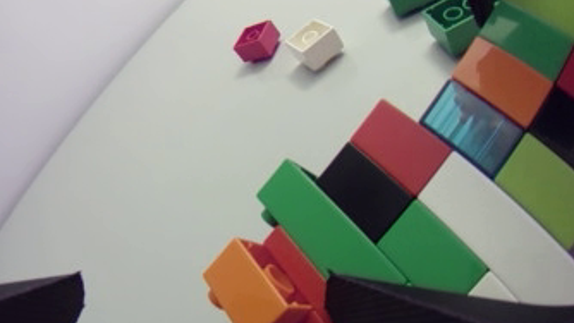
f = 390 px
In three-dimensional space, how far apart are the white brick at pixel (318, 43) and pixel (38, 274)? A rough figure will do.
=> Best guess: 347mm.
Which of these is closer to the viewer: pixel (231, 291) or pixel (356, 83)?
=> It looks like pixel (231, 291) is nearer.
The white brick at pixel (318, 43) is less than 200mm from camera, true? Reply YES or NO.
=> NO.
